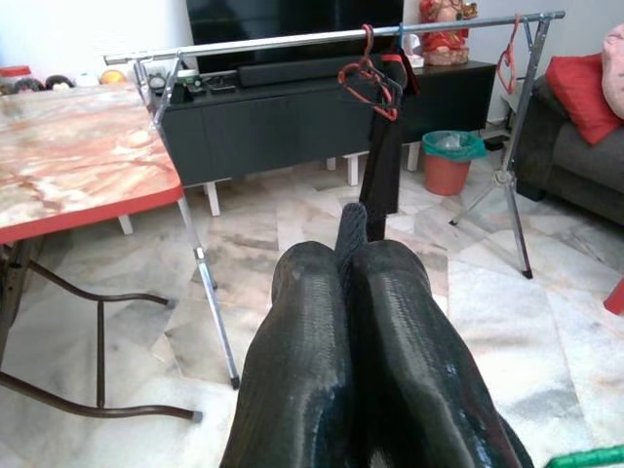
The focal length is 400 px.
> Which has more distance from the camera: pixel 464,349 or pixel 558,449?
pixel 558,449
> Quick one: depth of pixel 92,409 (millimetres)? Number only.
846
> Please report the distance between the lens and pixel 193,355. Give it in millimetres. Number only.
1145
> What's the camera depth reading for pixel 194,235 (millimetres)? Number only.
1029
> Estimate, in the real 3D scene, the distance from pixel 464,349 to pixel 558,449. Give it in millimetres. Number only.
1105
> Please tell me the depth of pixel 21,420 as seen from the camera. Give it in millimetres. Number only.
980
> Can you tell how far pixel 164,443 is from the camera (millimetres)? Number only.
924
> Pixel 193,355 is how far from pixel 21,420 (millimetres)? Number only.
429
